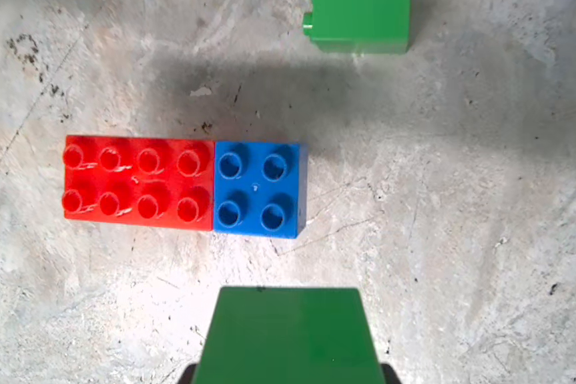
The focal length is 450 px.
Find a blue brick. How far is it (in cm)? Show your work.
Location: (259, 172)
Opposite edges: (214, 188), (305, 191)
Span in pixels = sqrt((305 - 214)**2 + (191 - 188)**2) = 91 px
True span ~ 3.3 cm
Depth = focal length * true span / span in pixels = 450 * 3.3 / 91 = 16.3 cm
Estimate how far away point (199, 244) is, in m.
0.229
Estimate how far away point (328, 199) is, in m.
0.216
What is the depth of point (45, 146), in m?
0.249
